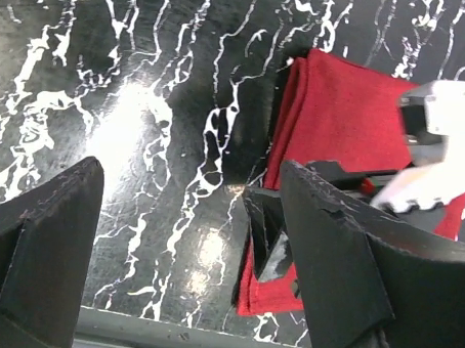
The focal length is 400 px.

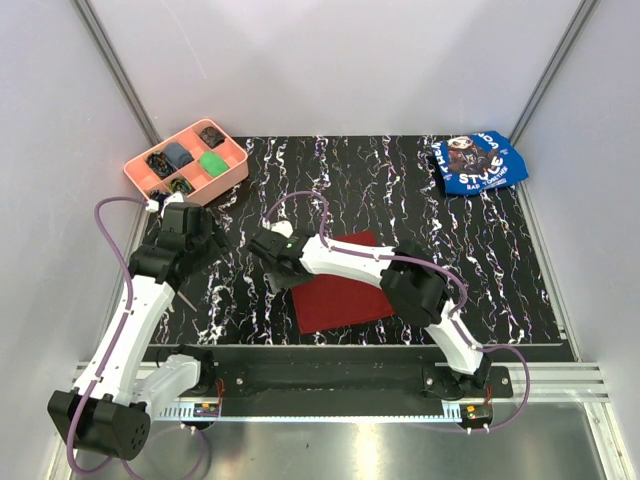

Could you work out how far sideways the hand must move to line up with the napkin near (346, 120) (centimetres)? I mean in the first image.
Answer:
right by 13.7 cm
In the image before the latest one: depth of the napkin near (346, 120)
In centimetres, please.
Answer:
36.9 cm
